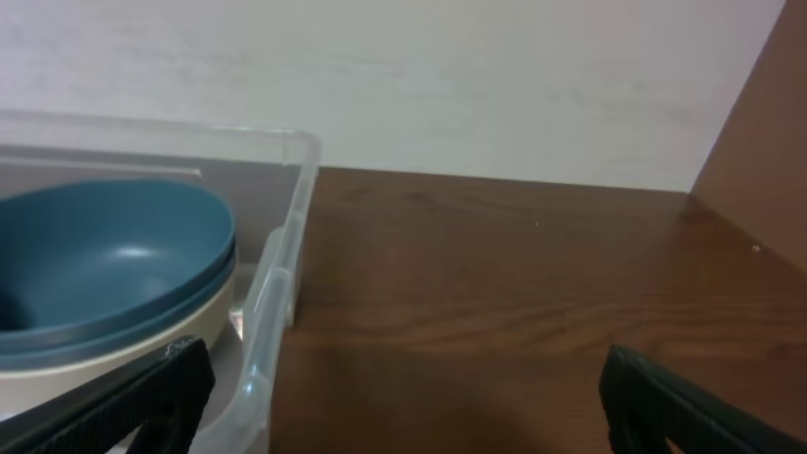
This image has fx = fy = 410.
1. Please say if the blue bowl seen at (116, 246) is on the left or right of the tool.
Relative to the end effector, the blue bowl seen at (116, 246) falls on the left.
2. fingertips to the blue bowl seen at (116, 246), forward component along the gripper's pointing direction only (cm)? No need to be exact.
The remaining forward travel before the fingers are even with the blue bowl seen at (116, 246) is 21 centimeters.
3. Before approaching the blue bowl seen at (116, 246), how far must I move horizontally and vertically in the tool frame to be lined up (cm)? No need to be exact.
Aligning the claw with the blue bowl seen at (116, 246) in gripper coordinates takes 22 centimeters left and 8 centimeters down.
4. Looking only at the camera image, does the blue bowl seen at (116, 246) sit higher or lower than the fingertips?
The blue bowl seen at (116, 246) is higher in the camera image.
